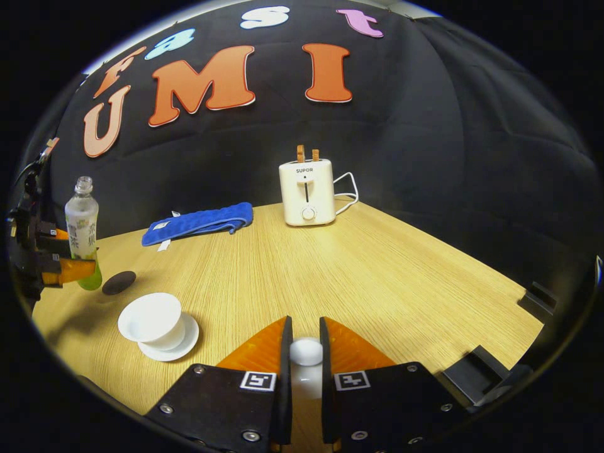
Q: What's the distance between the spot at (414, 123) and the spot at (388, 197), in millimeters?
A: About 425 millimeters.
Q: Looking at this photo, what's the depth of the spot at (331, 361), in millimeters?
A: About 80 millimeters.
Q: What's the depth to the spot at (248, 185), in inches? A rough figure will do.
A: About 31 inches.
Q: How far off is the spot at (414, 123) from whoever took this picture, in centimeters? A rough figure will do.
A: About 67 centimeters.
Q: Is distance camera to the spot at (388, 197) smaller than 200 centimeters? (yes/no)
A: Yes.
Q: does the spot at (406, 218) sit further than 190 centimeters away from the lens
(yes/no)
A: No.
